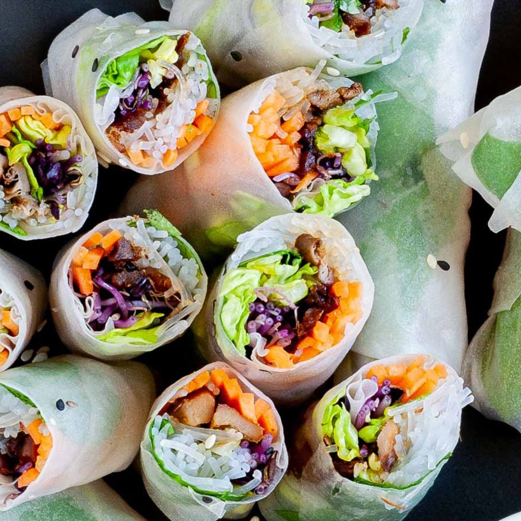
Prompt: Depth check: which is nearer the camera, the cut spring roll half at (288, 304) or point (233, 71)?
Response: cut spring roll half at (288, 304)

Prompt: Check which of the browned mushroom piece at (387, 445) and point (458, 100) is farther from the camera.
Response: point (458, 100)

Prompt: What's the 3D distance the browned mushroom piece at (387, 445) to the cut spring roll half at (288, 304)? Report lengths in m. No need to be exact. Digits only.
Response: 0.05

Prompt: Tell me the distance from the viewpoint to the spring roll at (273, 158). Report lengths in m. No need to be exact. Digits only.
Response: 0.32

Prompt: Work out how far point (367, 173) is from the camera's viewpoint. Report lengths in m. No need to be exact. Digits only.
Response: 0.33

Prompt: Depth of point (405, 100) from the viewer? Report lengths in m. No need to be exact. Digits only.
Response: 0.37

